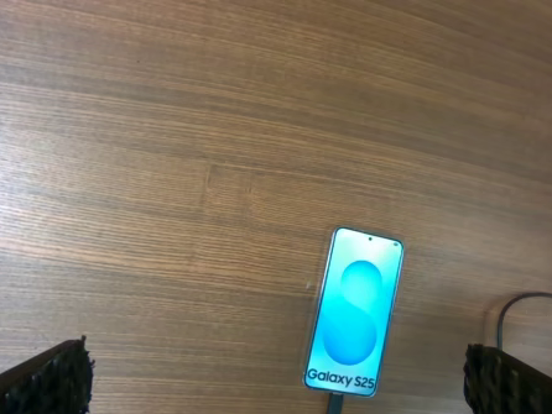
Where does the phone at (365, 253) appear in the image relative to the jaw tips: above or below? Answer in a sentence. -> In the image, the phone at (365, 253) is above the jaw tips.
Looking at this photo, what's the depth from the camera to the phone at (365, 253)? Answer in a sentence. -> The camera is 36.9 centimeters from the phone at (365, 253).
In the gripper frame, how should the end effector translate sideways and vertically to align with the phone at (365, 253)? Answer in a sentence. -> To center the phone at (365, 253) on the tool axis, the gripper moves 7.4 centimeters to the right and 11.5 centimeters down.
